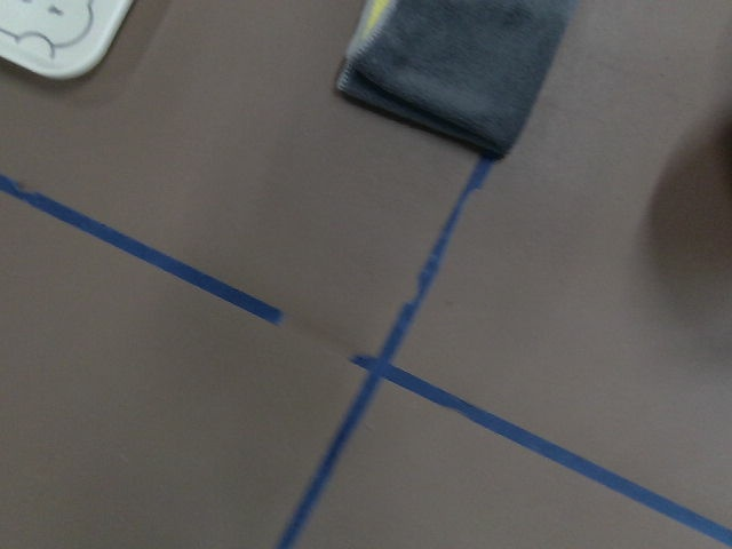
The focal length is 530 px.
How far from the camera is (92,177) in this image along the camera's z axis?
34.9 centimetres

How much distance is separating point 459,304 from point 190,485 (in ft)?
0.68

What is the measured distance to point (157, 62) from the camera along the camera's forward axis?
1.161 feet

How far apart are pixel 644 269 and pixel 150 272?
1.056 ft

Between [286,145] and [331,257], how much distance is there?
8.0cm

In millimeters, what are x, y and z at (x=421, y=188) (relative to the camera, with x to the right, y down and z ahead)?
(35, -56, 347)

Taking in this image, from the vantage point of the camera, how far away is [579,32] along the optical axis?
35.2 cm

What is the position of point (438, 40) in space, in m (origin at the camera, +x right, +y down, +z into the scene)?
(0.045, -0.147, 0.334)

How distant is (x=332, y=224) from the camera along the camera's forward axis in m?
0.35

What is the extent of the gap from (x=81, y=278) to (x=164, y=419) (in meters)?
0.11

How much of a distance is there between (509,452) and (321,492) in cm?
12.2

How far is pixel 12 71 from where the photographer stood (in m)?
0.35

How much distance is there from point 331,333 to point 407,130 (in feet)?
0.47

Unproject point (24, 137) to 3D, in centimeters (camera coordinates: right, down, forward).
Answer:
(-22.9, -9.0, 35.1)

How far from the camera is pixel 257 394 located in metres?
0.34

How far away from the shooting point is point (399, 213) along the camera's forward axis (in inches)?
13.63

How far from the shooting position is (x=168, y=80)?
353 millimetres

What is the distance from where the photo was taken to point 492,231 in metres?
0.34
